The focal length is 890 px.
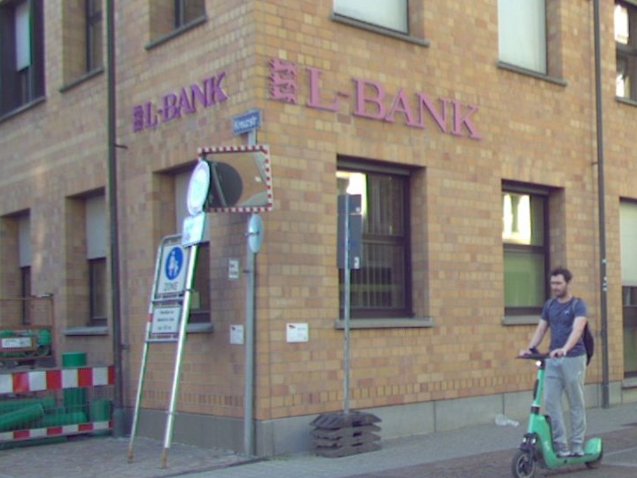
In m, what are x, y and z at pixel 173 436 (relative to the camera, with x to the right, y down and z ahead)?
(-1.83, 2.52, 12.11)

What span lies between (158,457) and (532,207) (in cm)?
695

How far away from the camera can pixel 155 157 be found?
41.5 ft

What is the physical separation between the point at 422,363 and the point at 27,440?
203 inches

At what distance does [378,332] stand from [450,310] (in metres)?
1.31

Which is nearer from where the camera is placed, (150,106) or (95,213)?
(150,106)

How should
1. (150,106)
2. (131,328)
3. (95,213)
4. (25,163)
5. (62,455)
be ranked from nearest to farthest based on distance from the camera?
(131,328), (62,455), (150,106), (95,213), (25,163)

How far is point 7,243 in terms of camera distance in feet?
58.0

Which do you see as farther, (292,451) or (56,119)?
(56,119)

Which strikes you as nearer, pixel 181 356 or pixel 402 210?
pixel 181 356

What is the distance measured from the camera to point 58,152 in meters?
15.5

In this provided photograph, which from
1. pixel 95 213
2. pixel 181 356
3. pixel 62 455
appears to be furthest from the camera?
pixel 95 213

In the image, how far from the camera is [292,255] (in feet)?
35.3

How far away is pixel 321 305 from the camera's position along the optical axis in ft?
35.9

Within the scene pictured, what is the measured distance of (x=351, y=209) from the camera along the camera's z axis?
10.6 m

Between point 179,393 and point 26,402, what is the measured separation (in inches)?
94.4

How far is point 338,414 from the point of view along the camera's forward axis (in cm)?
1095

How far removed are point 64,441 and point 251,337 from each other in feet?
12.4

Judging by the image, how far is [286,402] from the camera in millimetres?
10534

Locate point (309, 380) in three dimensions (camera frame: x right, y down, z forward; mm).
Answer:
(-90, 1646, 10746)

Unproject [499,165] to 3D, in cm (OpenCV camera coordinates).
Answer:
(267, -108, 1299)

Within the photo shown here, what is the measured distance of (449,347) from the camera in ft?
39.8

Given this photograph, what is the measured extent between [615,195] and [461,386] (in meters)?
4.78
